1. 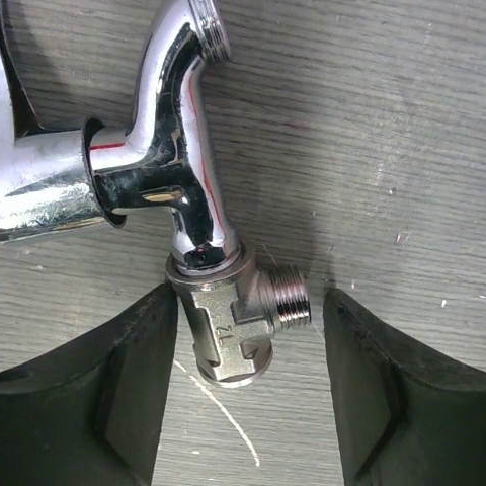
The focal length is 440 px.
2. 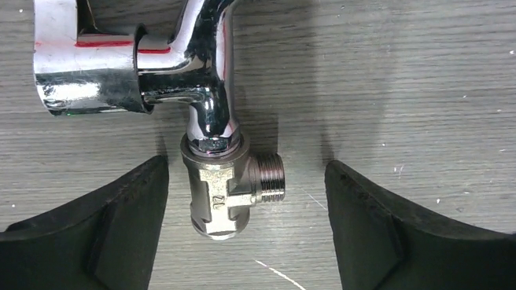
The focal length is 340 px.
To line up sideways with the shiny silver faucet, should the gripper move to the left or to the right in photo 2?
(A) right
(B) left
B

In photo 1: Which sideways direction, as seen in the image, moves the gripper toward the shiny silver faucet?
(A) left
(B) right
A

